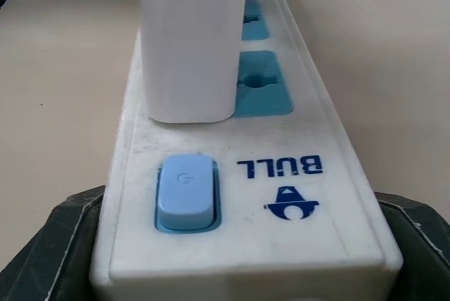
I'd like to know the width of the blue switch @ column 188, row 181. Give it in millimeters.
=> 10 millimeters
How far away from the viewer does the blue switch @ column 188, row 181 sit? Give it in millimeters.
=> 76 millimeters
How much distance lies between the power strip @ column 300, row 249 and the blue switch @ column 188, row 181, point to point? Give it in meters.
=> 0.024 meters
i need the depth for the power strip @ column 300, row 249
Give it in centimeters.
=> 6.8 centimeters
